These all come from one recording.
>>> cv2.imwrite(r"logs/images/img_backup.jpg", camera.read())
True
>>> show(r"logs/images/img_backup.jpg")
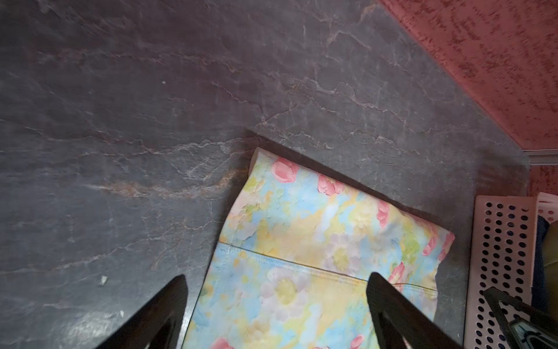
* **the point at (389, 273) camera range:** 24.2 cm.
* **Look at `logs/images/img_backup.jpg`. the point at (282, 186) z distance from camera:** 18.8 cm.
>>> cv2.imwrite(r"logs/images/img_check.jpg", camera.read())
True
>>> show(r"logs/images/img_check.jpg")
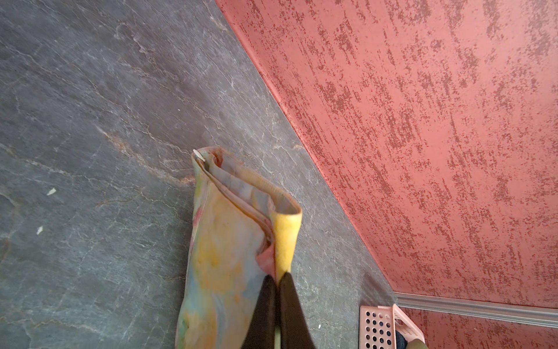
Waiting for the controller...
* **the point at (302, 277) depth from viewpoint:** 37.0 cm.
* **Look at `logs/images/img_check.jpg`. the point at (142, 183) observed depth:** 21.5 cm.
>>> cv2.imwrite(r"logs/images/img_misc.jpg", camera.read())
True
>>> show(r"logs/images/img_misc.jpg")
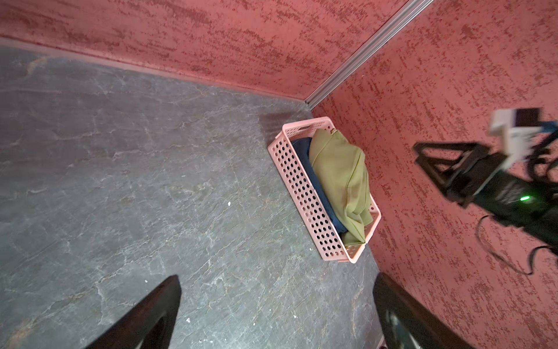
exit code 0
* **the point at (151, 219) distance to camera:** 30.2 cm.
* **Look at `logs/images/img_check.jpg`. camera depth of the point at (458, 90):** 32.7 cm.
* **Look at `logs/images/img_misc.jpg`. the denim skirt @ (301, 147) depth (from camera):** 49.4 cm.
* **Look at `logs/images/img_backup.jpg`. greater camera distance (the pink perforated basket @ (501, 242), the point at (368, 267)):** The pink perforated basket @ (501, 242).
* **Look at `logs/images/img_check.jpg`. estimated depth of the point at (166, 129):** 24.8 cm.
